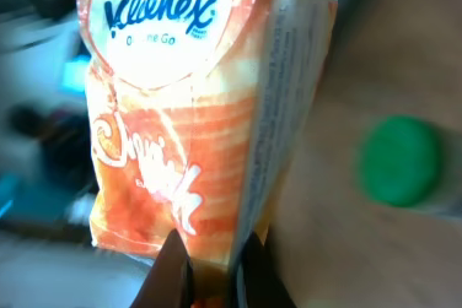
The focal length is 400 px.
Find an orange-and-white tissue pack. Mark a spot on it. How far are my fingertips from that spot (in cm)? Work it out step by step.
Where the fingertips would meet: at (225, 251), depth: about 9.5 cm
Orange-and-white tissue pack: at (207, 32), depth: about 7.5 cm
Forward = object depth - fingertip depth = 7.5 - 9.5 = -2.0 cm
Right of the fingertips: about -0.3 cm
Down from the fingertips: about -4.9 cm
Distance = sqrt(forward^2 + right^2 + down^2) = sqrt((-2.0)^2 + (-0.3)^2 + (-4.9)^2) = 5.3 cm
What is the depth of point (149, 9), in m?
0.081
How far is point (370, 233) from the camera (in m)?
0.390
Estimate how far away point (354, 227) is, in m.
0.412
